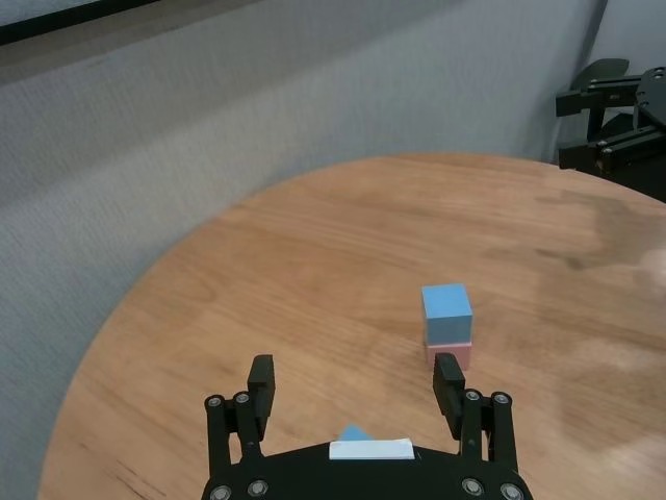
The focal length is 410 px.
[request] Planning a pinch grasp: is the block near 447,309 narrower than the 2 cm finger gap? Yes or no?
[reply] no
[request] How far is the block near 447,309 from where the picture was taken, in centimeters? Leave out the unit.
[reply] 27.5
